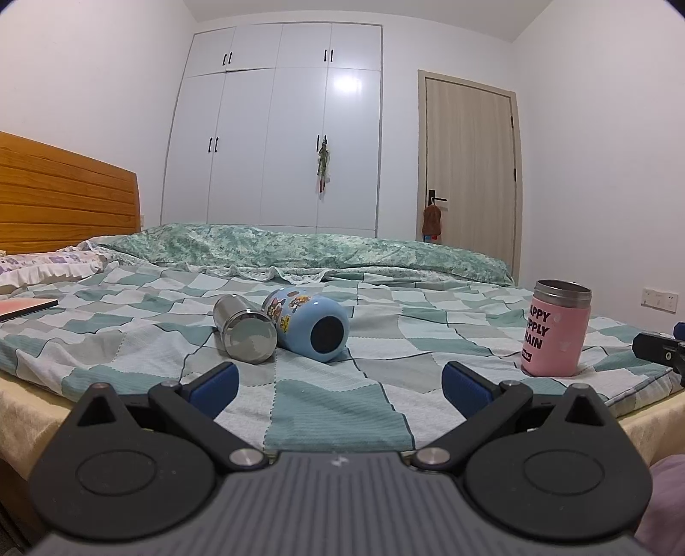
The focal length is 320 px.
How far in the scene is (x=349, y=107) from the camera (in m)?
2.212

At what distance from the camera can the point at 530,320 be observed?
0.345 meters

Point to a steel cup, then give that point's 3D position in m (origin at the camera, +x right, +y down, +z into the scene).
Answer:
[245, 328], at (-0.109, 0.049, 0.347)

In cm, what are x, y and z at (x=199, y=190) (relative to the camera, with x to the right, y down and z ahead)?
(-112.8, -74.6, 227.4)

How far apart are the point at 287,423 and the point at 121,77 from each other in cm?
231.4

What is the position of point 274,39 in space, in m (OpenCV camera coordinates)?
(-0.585, -2.107, 2.108)

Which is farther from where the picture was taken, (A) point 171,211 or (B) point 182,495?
(A) point 171,211

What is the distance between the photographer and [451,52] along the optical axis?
2143mm

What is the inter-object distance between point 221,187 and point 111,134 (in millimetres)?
989

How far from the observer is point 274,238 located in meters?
1.295

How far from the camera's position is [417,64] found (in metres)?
2.164

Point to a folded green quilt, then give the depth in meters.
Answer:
[300, 250], 1.209 meters

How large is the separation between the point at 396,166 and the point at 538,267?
4.419ft

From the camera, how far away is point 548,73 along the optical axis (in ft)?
5.590

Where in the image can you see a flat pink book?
(26,307)

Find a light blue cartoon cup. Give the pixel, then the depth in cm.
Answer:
[306, 323], 36.1 cm

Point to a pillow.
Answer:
(43, 263)

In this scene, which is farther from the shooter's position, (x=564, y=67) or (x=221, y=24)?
(x=221, y=24)

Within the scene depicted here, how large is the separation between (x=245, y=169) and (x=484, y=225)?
1908 mm

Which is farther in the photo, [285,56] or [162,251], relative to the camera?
[285,56]

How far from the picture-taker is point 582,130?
4.886 ft

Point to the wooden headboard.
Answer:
[64,197]

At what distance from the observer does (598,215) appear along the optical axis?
1.468m
